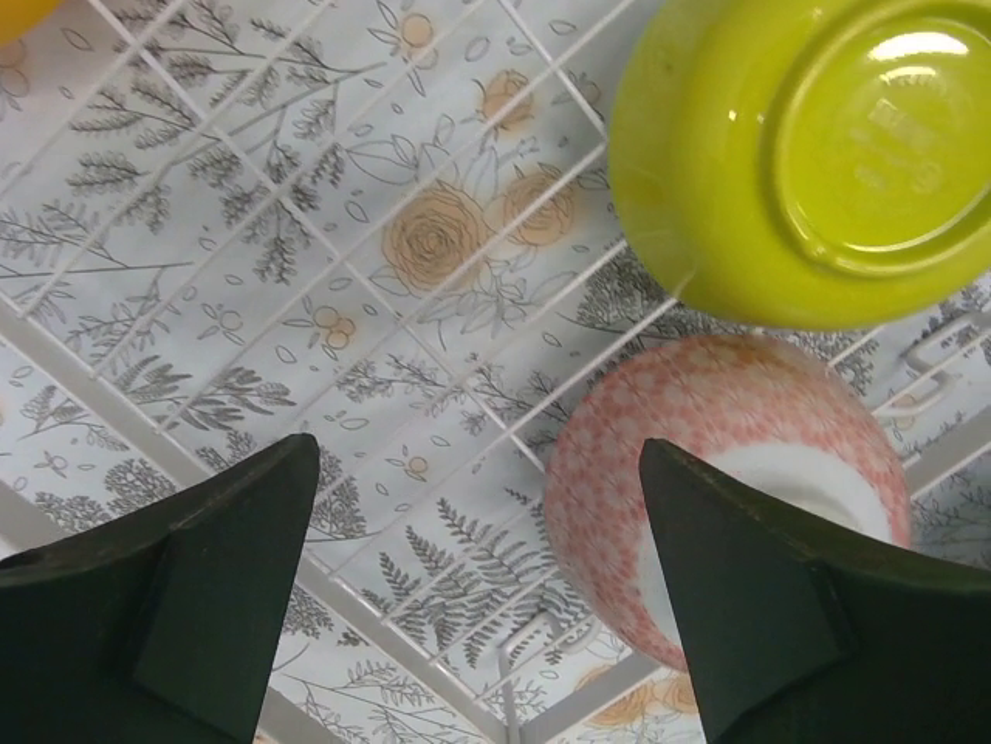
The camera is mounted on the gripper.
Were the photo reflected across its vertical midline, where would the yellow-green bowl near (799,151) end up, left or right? left
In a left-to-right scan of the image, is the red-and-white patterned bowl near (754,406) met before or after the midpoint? after
